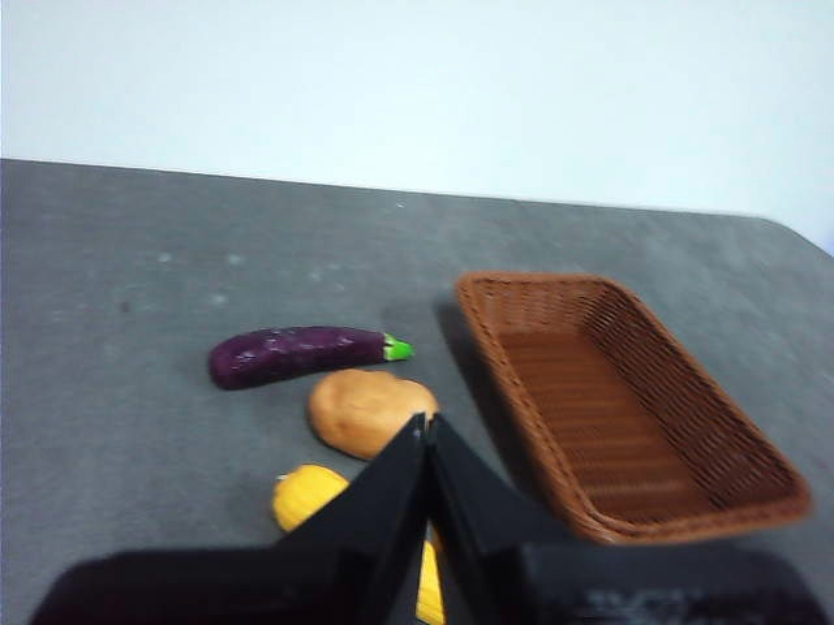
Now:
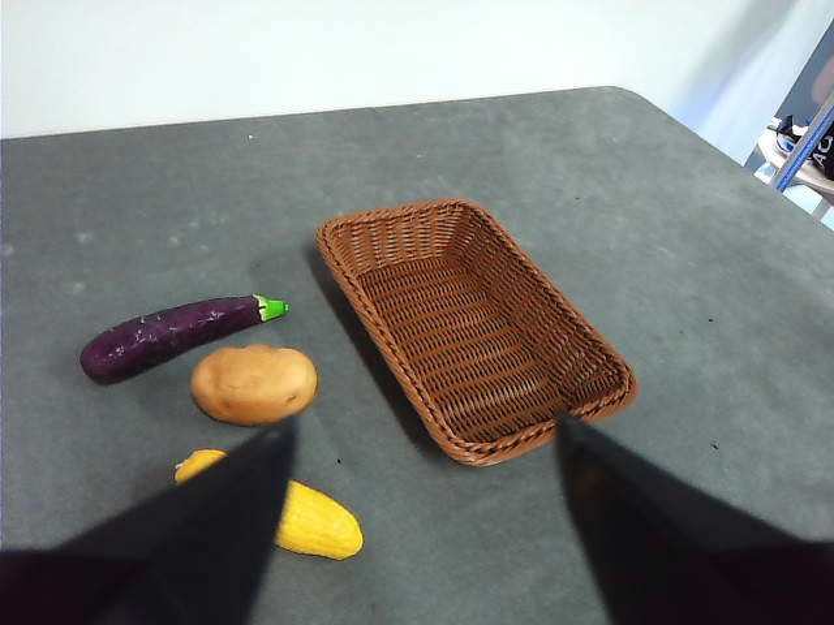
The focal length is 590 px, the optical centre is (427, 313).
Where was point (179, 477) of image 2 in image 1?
[281, 489]
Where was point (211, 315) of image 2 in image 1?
[341, 341]
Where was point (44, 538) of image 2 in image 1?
[130, 524]
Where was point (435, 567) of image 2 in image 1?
out of view
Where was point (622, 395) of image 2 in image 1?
[795, 506]
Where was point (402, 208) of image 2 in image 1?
[544, 276]
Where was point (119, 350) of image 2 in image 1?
[248, 355]
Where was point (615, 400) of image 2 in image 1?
[787, 510]
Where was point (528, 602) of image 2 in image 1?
out of view
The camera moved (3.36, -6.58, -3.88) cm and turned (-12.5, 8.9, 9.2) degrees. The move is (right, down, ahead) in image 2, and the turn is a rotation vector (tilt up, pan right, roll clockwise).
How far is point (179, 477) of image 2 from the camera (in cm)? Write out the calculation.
Match in image 1: (281, 489)
Lens distortion: small
Corrected for the turn = (281, 489) rotated by (12.5, -8.9, -9.2) degrees = (209, 389)
Disparity in y = 389 - 477 = -88 px
Pixels from centre = 389 - 313 = 76 px
Depth = (focal length × move down - pixels from centre × move ahead) / disparity = (590 × (-6.58) - 76 × (-3.88)) / (-88) = (-3882.2 - (-294.88)) / (-88) = -3587.32 / (-88) = 40.8 cm
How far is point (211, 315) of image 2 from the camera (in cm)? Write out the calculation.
Match in image 1: (341, 341)
Lens distortion: small
Corrected for the turn = (341, 341) rotated by (12.5, -8.9, -9.2) degrees = (238, 232)
Disparity in y = 232 - 315 = -83 px
Pixels from centre = 232 - 313 = -81 px
Depth = (focal length × move down - pixels from centre × move ahead) / disparity = (590 × (-6.58) - (-81) × (-3.88)) / (-83) = (-3882.2 - 314.28) / (-83) = -4196.48 / (-83) = 50.6 cm
